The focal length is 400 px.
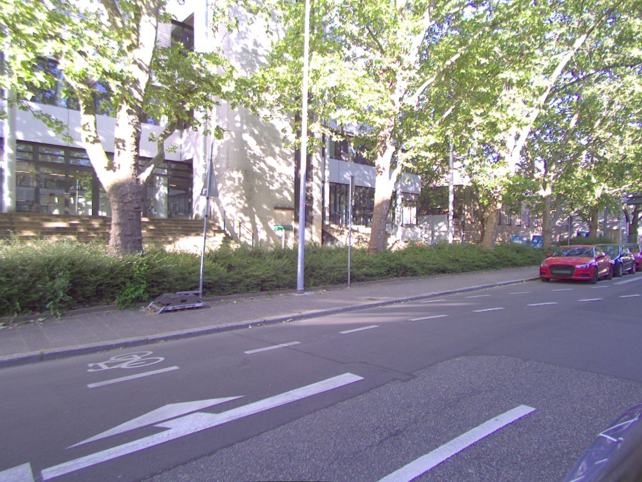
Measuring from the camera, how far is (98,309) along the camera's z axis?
7.20 metres

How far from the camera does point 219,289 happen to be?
916 centimetres

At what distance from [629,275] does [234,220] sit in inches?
692

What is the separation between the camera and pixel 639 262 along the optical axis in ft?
73.3

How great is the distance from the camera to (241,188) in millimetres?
18879

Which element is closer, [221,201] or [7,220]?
[7,220]

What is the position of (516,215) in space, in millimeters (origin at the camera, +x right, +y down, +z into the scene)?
(28280, -3540, 60137)

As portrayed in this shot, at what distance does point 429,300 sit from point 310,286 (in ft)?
10.4

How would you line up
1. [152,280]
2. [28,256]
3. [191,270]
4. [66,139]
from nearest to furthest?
[28,256]
[152,280]
[191,270]
[66,139]

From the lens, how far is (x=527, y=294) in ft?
38.7

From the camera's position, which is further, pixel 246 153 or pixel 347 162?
pixel 347 162

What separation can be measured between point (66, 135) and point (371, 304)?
9069 mm

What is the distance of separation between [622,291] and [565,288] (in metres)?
1.46

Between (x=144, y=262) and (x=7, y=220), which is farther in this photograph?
(x=7, y=220)

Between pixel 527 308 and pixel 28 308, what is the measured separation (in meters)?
9.98

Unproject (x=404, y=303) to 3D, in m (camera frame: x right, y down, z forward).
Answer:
(2.00, 1.47, 9.87)

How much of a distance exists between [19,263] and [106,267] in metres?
1.43

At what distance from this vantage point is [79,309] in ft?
22.9

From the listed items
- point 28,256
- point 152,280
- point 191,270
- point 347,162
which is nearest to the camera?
point 28,256

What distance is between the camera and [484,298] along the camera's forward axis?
10955 millimetres

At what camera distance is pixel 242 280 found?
988 centimetres

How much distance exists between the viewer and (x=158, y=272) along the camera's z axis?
811cm

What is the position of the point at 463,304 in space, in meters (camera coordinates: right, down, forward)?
(3.38, 1.45, 9.83)
